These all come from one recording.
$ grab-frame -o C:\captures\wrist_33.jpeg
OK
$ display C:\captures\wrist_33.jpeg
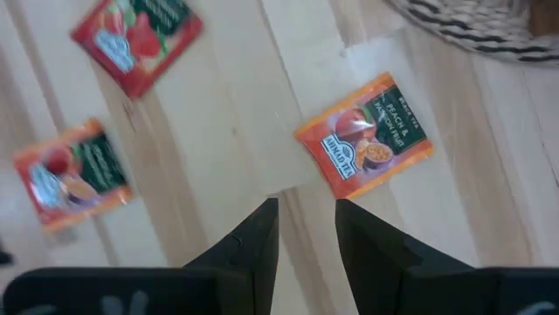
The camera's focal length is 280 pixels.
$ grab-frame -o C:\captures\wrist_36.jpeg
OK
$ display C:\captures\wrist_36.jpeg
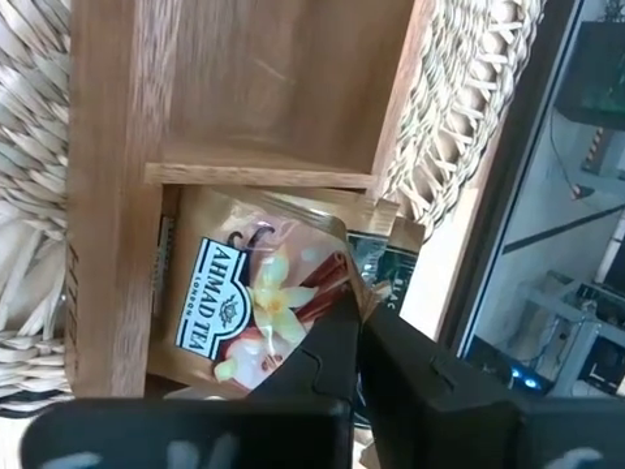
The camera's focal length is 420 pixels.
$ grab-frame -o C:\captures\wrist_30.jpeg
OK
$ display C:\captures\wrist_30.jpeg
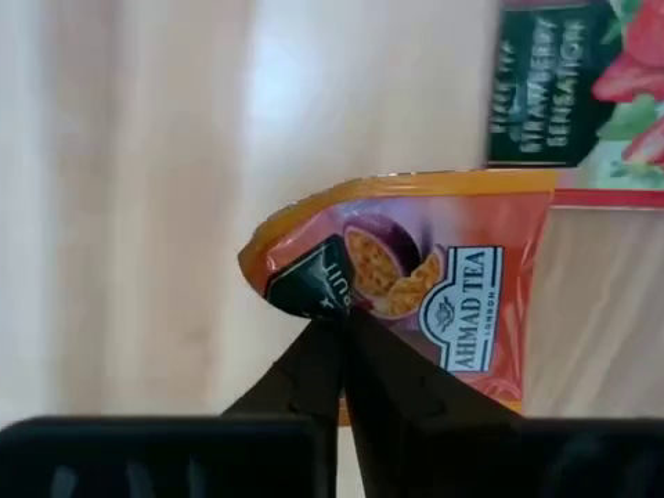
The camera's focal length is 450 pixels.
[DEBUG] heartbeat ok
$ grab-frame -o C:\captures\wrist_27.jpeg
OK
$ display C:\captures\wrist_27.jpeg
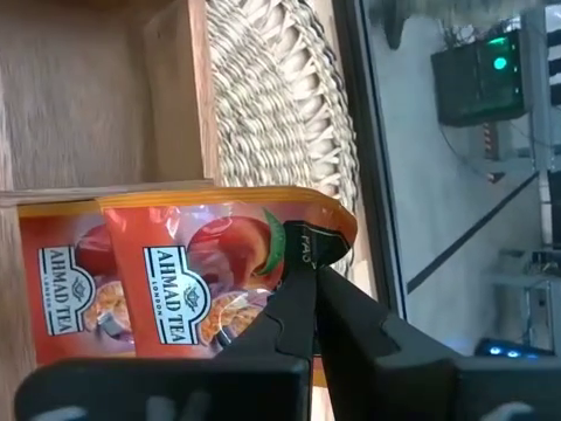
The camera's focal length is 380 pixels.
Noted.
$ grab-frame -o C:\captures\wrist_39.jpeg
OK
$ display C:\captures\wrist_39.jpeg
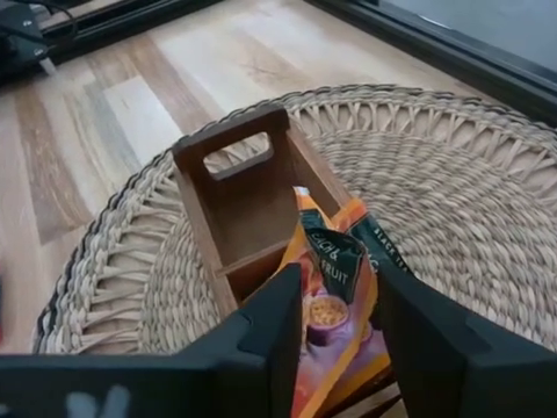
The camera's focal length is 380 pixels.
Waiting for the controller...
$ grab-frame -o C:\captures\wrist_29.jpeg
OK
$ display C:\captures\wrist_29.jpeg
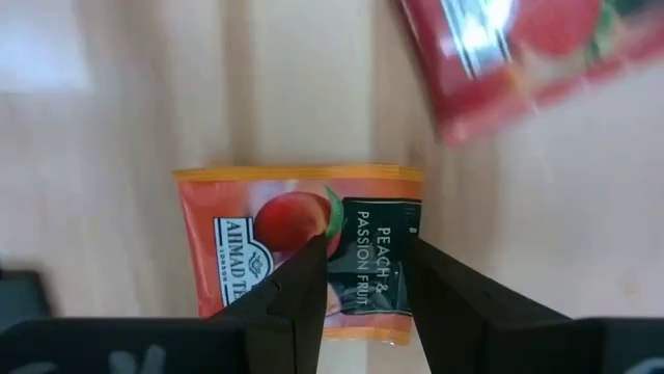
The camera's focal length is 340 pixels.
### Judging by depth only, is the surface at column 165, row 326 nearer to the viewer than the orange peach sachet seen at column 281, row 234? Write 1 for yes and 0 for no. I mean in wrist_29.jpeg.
1

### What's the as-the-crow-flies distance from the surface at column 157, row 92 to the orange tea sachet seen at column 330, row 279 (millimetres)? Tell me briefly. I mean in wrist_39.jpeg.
Straight line: 336 mm.

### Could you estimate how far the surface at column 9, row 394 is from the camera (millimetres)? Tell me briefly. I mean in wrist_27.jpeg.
Close to 104 mm.

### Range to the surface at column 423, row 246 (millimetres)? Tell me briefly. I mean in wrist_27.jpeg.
About 2231 mm from the camera.

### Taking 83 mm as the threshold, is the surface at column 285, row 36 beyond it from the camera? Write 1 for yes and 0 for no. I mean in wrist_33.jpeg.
1

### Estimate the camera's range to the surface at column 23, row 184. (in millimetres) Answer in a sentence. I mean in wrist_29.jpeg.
It's about 113 mm away.

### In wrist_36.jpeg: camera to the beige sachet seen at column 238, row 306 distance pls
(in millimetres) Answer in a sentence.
Its depth is about 112 mm.

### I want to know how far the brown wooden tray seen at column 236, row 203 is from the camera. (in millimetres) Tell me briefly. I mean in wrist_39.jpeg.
Depth: 250 mm.

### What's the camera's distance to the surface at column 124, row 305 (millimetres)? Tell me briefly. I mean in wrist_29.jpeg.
Roughly 125 mm from the viewpoint.

